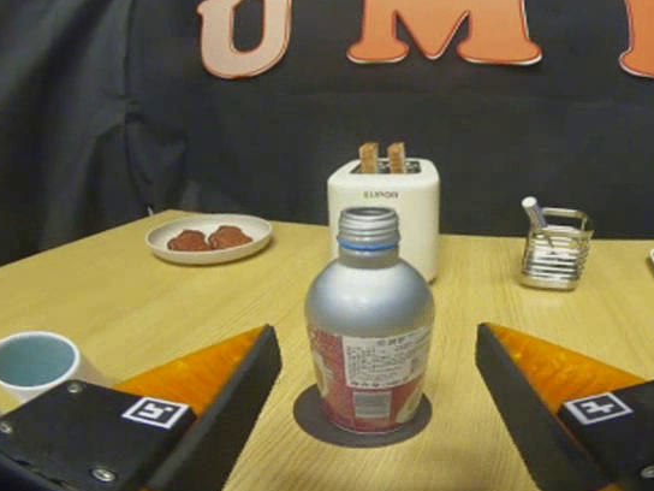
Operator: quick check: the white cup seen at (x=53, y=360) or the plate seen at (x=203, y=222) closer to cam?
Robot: white cup
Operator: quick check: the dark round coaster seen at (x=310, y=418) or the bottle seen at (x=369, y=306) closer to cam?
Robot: bottle
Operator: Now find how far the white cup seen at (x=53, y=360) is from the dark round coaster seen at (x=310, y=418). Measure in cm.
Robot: 20.4
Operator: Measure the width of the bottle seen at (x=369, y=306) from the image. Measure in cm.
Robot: 6.9
